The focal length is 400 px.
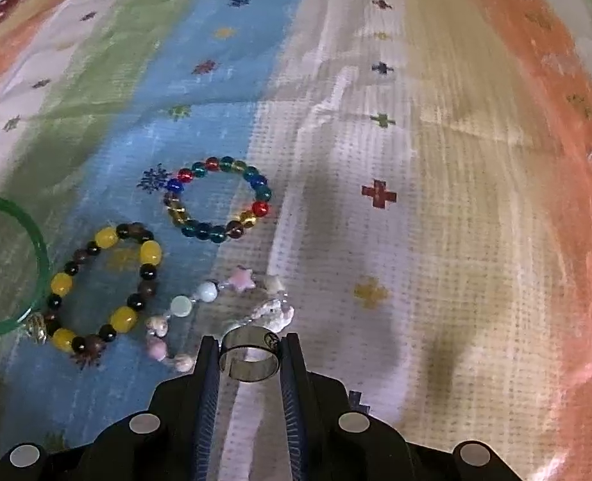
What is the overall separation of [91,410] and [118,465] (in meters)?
0.139

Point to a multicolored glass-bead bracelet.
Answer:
(219, 202)

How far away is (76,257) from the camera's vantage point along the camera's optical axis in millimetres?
216

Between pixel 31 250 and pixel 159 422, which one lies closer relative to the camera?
pixel 159 422

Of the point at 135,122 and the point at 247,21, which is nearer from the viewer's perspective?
the point at 135,122

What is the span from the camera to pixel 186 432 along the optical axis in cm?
7.5

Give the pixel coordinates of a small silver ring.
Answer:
[251, 344]

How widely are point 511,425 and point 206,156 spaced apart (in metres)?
0.235

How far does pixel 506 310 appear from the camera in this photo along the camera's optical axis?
0.592ft

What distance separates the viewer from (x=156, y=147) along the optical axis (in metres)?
0.254

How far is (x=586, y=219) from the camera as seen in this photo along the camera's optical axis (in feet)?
0.667

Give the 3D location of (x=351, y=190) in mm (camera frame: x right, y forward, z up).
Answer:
(31, 220, 28)

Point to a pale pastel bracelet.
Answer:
(213, 290)

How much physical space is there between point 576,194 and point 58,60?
0.480m

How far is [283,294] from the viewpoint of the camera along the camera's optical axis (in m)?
0.192

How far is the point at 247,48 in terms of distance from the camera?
30.1 centimetres

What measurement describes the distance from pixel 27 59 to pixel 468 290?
0.490 meters

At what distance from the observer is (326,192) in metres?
0.221

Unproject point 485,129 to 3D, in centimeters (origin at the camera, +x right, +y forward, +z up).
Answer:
(12.9, 23.8, 7.5)

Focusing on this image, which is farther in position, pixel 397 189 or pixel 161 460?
pixel 397 189
